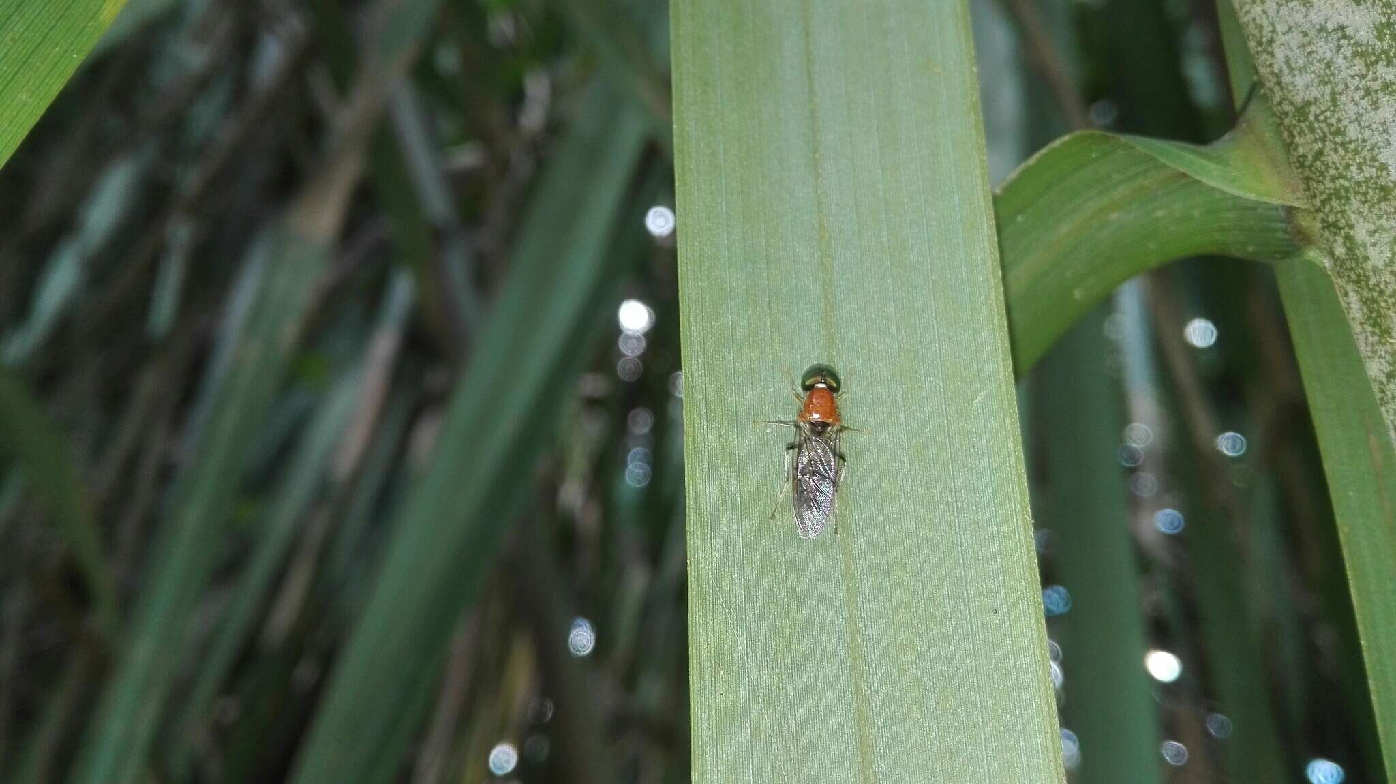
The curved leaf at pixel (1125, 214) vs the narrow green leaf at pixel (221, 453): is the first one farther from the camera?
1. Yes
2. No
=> 2. No
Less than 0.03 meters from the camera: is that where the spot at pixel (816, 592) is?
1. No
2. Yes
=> 1. No
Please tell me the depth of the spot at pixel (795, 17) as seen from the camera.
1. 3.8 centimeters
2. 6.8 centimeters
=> 2. 6.8 centimeters
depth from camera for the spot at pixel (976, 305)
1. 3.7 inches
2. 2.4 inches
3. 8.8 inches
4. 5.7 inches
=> 2. 2.4 inches
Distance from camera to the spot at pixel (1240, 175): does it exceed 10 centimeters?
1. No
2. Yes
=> 1. No
